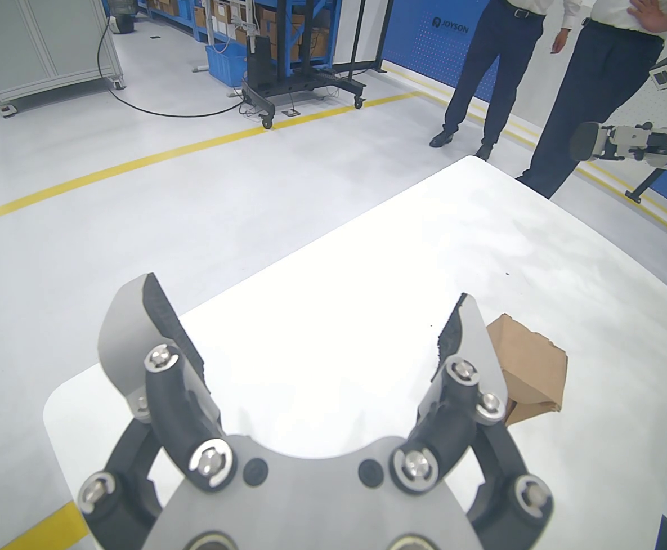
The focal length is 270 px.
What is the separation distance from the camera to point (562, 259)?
549mm

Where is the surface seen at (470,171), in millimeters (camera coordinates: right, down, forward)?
(350, -264, 704)

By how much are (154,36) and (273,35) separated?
250.2 centimetres

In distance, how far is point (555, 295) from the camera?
48.2 cm

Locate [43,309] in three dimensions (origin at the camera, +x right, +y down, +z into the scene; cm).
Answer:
(-106.3, 12.3, 86.2)

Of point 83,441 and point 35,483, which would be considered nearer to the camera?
point 83,441

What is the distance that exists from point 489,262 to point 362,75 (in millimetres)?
3458

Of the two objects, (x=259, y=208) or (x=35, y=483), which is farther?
(x=259, y=208)

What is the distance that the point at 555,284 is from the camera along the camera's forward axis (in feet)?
1.635

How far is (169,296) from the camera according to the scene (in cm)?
98.7

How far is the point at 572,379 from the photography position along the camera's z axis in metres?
0.381

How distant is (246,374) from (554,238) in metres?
0.671

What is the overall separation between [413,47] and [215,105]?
2289 mm

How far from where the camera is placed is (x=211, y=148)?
1686 mm

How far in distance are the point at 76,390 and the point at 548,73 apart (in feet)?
11.288

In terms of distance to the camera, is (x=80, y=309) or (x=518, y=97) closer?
(x=80, y=309)

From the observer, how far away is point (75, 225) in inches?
44.28

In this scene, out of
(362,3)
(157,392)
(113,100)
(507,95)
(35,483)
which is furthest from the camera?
(362,3)

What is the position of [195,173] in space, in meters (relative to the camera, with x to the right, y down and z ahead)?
(-0.795, -0.587, 1.497)

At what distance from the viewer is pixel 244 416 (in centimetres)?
26.5

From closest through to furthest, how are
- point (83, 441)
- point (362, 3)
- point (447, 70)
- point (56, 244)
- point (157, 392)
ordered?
point (157, 392) → point (83, 441) → point (56, 244) → point (362, 3) → point (447, 70)

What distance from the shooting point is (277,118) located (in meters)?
2.079

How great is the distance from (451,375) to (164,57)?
4080 mm
